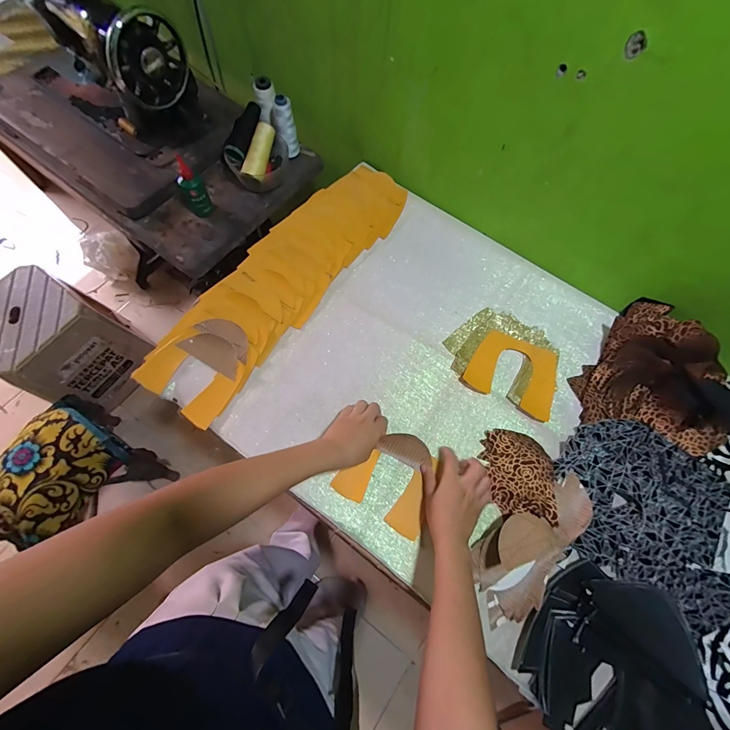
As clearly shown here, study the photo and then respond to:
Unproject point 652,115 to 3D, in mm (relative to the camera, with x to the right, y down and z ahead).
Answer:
(357, -311, 443)

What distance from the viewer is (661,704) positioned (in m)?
0.433

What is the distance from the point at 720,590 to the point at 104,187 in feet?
3.985

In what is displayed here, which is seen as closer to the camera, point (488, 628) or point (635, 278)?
point (488, 628)

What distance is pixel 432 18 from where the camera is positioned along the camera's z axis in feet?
1.668

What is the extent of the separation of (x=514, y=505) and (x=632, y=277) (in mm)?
431

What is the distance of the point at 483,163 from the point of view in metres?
0.620

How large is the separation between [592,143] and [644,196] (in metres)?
0.107

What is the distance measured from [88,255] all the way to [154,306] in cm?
33.1

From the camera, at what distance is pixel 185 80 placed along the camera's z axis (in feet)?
2.231

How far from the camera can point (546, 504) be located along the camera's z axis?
1.724ft

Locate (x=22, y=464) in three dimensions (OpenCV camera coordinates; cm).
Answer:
(-85.5, 24.9, 88.8)

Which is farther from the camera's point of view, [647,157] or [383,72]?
[383,72]

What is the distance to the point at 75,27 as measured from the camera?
0.685 meters

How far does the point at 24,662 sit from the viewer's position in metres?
0.199

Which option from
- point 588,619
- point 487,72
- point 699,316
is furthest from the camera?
point 699,316

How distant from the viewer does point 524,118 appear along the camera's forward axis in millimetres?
523

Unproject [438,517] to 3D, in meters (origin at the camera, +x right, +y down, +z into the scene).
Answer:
(0.098, 0.203, 0.472)

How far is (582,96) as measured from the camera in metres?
0.462

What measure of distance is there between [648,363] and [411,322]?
1.273 feet

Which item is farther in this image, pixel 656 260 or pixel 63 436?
pixel 63 436

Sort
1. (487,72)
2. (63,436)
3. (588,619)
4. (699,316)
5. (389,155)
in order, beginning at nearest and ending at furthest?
(588,619), (487,72), (699,316), (389,155), (63,436)

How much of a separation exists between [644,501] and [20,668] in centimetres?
68.3
